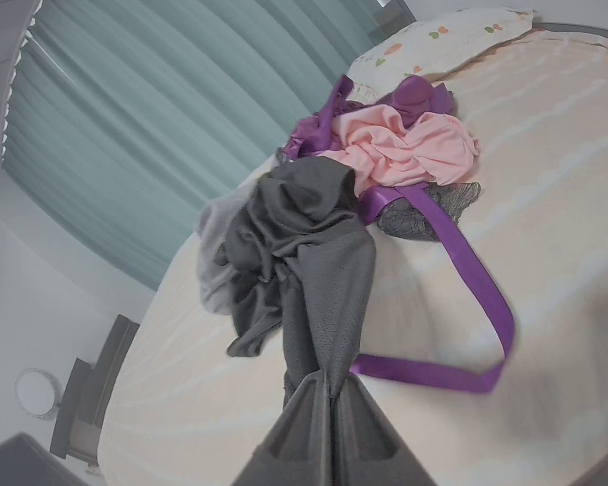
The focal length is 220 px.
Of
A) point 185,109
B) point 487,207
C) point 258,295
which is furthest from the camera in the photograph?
point 185,109

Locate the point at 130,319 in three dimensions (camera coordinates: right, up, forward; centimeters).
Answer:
(-200.1, -82.8, 212.6)

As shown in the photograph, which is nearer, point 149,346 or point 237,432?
point 237,432

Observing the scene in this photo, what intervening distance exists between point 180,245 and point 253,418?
7.029 ft

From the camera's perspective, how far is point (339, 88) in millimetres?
241

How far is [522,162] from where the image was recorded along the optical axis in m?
0.142

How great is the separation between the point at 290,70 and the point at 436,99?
4.036 ft

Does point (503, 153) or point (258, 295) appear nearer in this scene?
point (503, 153)

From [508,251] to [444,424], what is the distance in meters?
0.122

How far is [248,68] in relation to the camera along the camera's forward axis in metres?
1.108

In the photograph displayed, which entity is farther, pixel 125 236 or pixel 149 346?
pixel 125 236

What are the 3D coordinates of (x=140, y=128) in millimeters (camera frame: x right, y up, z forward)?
(-1163, 814, 1298)

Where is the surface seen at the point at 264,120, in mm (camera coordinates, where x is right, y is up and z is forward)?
(-255, 770, 1311)

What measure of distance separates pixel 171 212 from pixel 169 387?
172.1cm

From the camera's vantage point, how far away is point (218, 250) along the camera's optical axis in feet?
1.149

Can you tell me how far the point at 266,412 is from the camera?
182mm

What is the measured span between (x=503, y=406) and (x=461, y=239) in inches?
4.73

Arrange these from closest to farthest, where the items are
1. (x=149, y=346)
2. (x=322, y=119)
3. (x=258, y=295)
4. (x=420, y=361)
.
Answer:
(x=420, y=361) → (x=322, y=119) → (x=258, y=295) → (x=149, y=346)

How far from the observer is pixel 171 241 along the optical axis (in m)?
1.971

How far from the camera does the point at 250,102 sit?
1.241 metres

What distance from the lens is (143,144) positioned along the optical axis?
1373 millimetres

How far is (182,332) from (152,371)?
0.588ft

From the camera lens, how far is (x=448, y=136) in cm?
18.2
